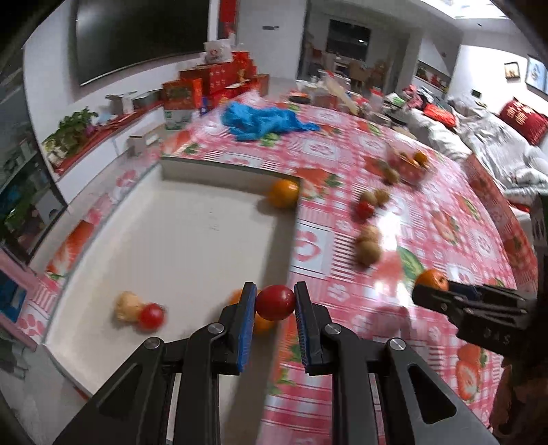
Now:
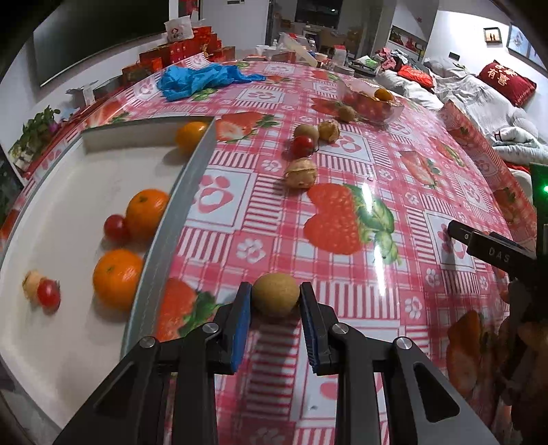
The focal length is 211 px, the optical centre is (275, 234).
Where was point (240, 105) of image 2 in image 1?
[306, 159]
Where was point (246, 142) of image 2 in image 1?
[321, 201]
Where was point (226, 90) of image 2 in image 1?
[289, 138]
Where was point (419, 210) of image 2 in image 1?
[442, 263]
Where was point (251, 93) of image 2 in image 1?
[312, 146]
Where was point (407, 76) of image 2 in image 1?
[431, 116]
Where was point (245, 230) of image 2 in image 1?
[332, 277]
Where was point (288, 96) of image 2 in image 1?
[343, 152]
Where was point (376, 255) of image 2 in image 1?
hidden
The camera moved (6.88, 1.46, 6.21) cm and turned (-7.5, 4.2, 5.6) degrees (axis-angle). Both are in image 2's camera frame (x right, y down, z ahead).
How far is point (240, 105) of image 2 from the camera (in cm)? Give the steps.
Same point in image 1: (306, 159)
Lens distortion: too large to triangulate
Estimated depth ≈ 27.4 cm
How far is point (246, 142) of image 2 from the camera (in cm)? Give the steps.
Same point in image 1: (321, 201)
Lens distortion: too large to triangulate
Estimated depth ≈ 22.0 cm
